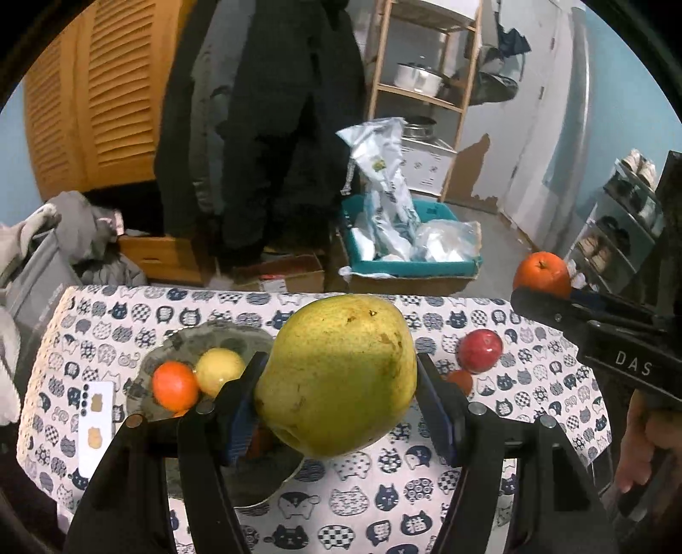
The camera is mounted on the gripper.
1. Farther one, the spot at pixel (x=220, y=371) or the spot at (x=388, y=368)?
The spot at pixel (x=220, y=371).
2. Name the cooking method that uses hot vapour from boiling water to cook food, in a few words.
Steaming
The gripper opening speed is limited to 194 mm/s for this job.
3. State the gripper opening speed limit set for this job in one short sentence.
The gripper opening speed is limited to 194 mm/s.
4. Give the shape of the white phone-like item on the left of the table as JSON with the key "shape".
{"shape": "rectangular"}
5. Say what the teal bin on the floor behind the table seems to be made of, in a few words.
Plastic
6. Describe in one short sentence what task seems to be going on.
Fruit is being picked up and moved at a table with hand-held grippers.
7. depth check: the grey plate at pixel (x=171, y=354) vs the large green-yellow pear at pixel (x=337, y=375), which is farther
The grey plate.
8. distance from the spot at (x=284, y=507) to the large green-yellow pear at pixel (x=337, y=375)?
267 millimetres.
